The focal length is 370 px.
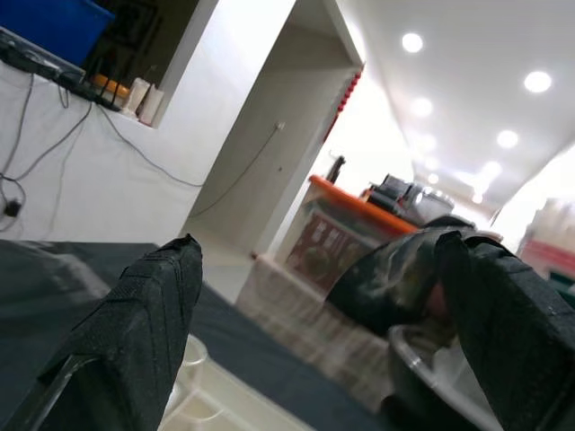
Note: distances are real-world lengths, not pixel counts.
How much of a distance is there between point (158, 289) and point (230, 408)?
294 mm

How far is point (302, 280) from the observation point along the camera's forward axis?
971 millimetres

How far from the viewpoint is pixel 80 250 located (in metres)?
0.52

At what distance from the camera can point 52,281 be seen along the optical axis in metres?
0.42

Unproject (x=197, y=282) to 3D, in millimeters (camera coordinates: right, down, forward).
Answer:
(-25, 20, 102)

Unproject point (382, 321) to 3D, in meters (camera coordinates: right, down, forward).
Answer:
(0.224, 0.267, 0.877)

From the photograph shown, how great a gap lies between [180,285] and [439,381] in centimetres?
51.0

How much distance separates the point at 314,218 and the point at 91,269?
1.992 ft

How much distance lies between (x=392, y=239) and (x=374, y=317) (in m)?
0.19

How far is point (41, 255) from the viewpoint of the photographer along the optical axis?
46.0 centimetres

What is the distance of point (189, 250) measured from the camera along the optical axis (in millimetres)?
96

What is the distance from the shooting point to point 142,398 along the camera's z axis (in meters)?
0.07

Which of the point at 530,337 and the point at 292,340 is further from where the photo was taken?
the point at 292,340

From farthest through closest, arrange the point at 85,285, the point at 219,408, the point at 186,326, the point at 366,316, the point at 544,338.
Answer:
the point at 366,316
the point at 85,285
the point at 219,408
the point at 186,326
the point at 544,338

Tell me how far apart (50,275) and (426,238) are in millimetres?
750

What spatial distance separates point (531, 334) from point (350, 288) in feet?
2.79

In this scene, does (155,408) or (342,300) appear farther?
(342,300)

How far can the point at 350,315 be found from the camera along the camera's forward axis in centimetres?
88.4

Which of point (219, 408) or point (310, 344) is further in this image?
point (310, 344)

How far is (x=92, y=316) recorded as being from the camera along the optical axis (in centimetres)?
6.6

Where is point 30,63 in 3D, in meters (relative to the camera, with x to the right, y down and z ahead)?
(-0.910, -0.517, 1.289)

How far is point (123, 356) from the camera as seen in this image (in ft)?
0.20

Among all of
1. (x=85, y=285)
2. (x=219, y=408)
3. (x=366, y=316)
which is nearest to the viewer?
(x=219, y=408)
